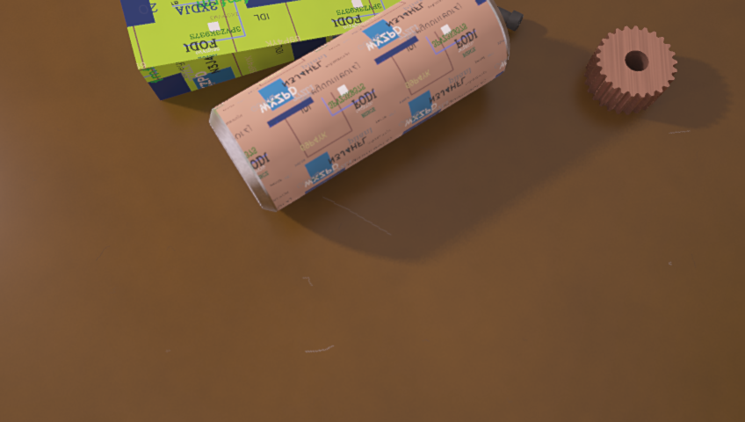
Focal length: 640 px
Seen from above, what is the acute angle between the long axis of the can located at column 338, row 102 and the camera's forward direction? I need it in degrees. 58
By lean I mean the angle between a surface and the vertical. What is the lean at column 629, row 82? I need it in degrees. 90
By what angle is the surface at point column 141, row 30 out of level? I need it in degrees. 12
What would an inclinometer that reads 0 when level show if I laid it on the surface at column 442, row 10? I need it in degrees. 4
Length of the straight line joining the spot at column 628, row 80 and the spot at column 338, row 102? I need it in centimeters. 14.2
